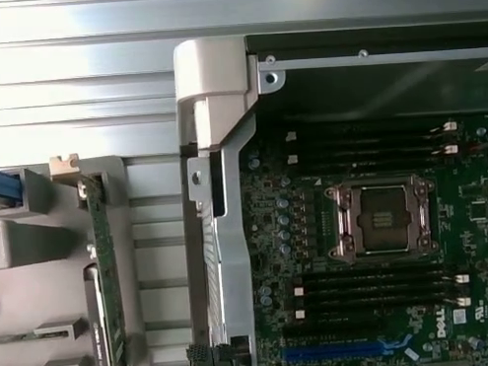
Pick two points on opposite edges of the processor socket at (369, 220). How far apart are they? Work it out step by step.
Physical size ≈ 8.5 cm
Endpoints: (337, 223), (429, 215)
Apparent size = √((429 − 337)² + (223 − 215)²) = 92 px
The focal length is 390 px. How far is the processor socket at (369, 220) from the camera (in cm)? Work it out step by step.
Distance from the camera = focal length × physical size / apparent size = 390 × 8.5 / 92 = 36.0 cm
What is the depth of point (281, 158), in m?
0.352
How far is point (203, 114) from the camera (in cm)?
21.1
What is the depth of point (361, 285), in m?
0.353
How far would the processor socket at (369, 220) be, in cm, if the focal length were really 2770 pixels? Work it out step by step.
Distance from the camera = focal length × physical size / apparent size = 2770 × 8.5 / 92 = 255.9 cm
